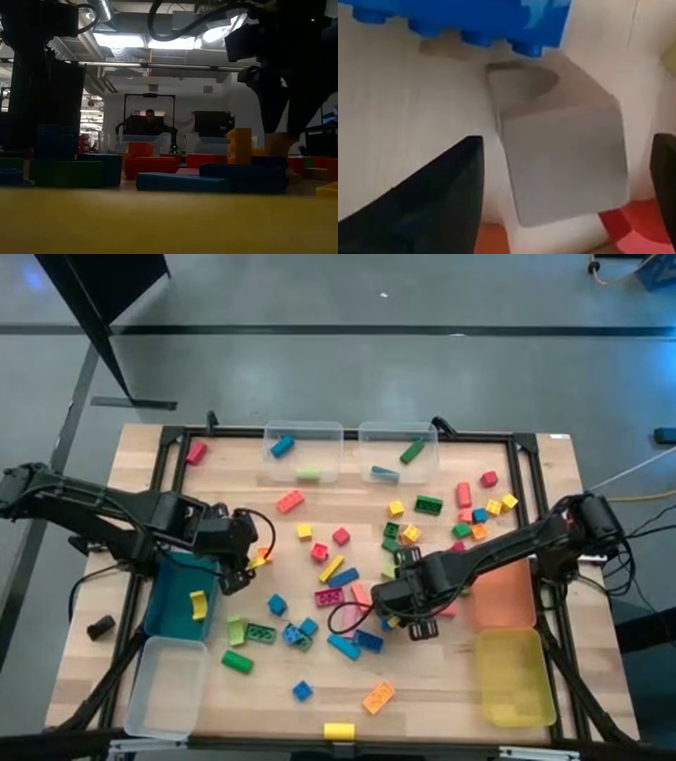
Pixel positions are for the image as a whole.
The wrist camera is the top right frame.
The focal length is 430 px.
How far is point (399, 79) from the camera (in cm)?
15.5
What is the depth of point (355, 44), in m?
0.150
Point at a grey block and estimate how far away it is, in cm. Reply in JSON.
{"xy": [558, 155], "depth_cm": 10.6}
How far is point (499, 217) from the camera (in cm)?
17.6
